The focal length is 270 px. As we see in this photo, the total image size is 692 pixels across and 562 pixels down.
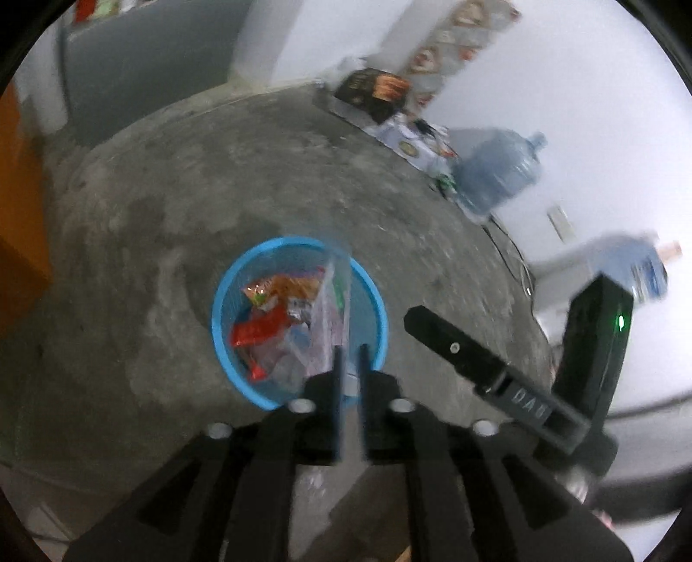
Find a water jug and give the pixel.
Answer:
(498,173)

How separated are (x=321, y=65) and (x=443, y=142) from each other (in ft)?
1.981

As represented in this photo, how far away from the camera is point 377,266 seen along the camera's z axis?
710mm

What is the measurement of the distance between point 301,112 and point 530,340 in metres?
1.357

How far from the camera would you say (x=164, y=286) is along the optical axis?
0.456 meters

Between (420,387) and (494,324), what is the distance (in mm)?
452

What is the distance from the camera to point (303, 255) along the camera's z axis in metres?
0.397

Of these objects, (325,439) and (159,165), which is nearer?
(325,439)

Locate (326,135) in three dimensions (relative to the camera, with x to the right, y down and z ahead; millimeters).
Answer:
(-65, -527, 790)

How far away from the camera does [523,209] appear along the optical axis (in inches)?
40.49

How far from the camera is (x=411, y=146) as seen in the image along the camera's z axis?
0.880 m

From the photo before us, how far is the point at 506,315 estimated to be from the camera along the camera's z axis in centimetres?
95.2

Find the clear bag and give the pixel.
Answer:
[330, 322]

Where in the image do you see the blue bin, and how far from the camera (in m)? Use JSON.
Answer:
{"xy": [221, 320], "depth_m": 0.298}

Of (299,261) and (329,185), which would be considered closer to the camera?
(299,261)

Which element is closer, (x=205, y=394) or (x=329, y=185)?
(x=205, y=394)

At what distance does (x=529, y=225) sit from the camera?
106.0 centimetres

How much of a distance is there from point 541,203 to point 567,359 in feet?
3.949

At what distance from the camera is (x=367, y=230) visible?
0.734 meters

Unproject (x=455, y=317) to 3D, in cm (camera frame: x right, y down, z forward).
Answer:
(34.8, 8.1, 79.6)
